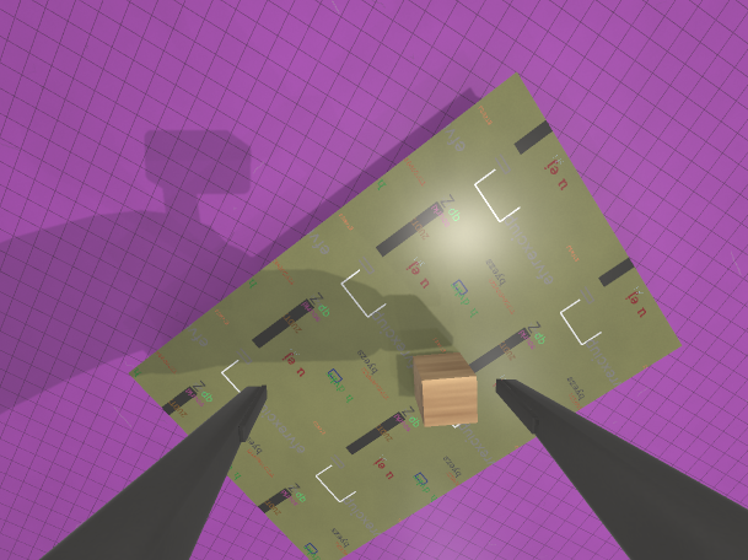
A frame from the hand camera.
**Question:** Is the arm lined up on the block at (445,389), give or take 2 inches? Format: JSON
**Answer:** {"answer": true}

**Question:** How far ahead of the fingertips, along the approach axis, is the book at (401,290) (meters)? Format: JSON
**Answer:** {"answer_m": 0.036}

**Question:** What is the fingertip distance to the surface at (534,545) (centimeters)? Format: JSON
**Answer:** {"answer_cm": 20.9}

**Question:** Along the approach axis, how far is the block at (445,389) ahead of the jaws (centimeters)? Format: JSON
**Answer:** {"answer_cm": 1.5}

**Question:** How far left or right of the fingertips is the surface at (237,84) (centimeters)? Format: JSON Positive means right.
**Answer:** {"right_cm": -7.1}

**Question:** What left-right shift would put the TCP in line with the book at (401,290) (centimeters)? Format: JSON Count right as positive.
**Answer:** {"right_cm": 1.2}

